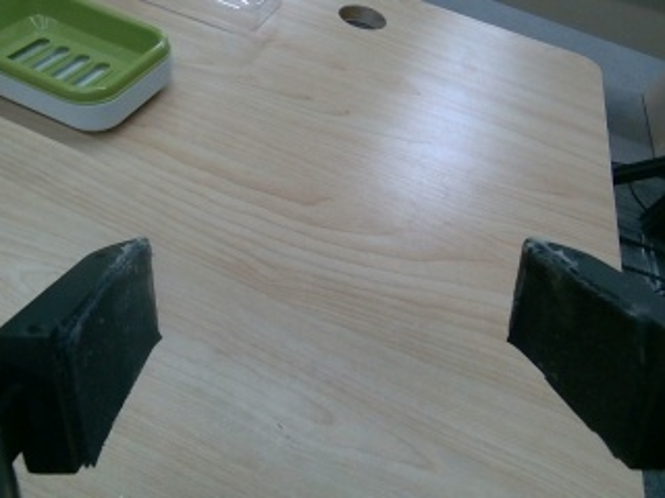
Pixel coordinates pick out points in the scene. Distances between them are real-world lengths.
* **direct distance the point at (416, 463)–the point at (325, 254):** 12.0 cm.
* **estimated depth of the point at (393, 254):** 27.7 cm.
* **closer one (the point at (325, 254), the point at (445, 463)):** The point at (445, 463).
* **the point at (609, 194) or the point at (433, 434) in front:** The point at (433, 434).
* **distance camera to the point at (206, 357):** 21.5 cm.
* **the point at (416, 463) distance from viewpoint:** 20.6 cm.
